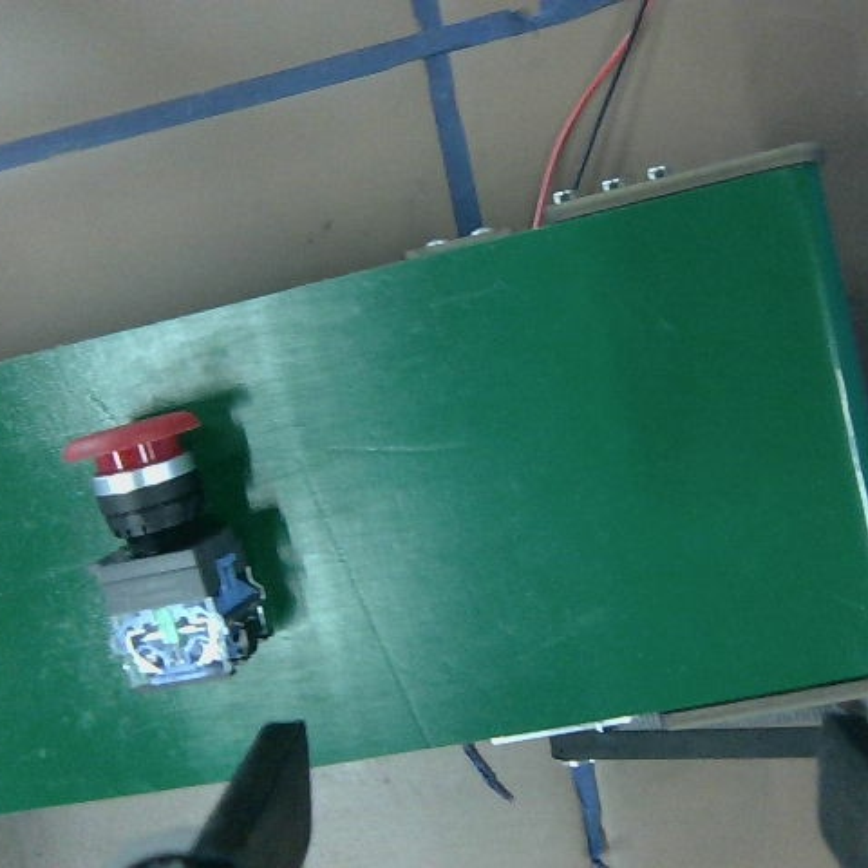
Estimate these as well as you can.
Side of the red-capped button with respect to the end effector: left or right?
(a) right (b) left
b
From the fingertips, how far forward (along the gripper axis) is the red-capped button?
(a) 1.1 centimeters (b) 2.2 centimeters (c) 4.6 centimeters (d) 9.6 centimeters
d
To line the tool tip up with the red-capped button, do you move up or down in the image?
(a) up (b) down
a
